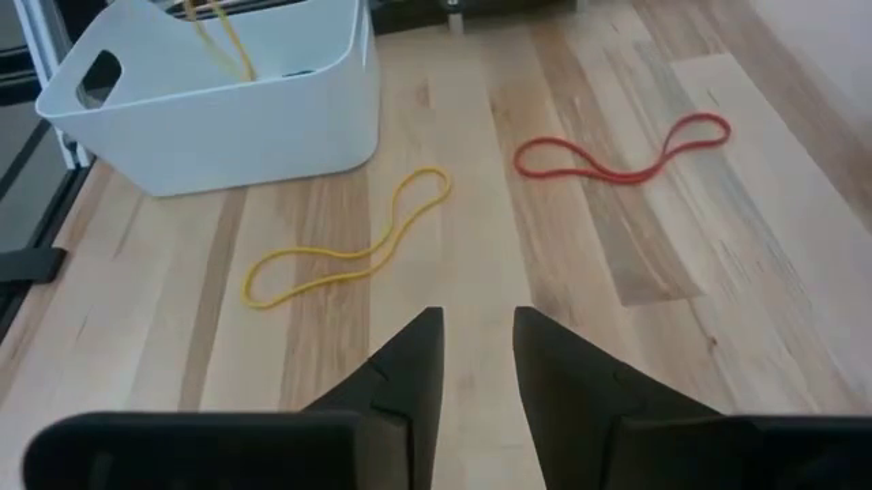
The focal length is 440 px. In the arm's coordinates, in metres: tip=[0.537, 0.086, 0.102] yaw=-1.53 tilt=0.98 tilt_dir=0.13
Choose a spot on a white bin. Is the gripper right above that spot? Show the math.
White bin: at (195, 131)
Spot straight below the gripper: (495, 430)
Gap right in the image ≈ -0.166 m
Gap up in the image ≈ 0.161 m
Image right, in the arm's axes = (cos(yaw), sin(yaw)) = (cos(-1.53), sin(-1.53)) = (0.041, -0.999)
Image up, in the arm's axes = (-sin(yaw), cos(yaw)) = (0.999, 0.041)
Move = gap right * image right + gap up * image up = -0.166 * (0.041, -0.999) + 0.161 * (0.999, 0.041) = (0.154, 0.172) m
New position = tip + move = (0.537, 0.086) + (0.154, 0.172) = (0.691, 0.258) m
Distance to move = sqrt(0.154^2 + 0.172^2) = 0.231 m
Lined up (within 0.02 m)? 0.231 >= 0.02, so no
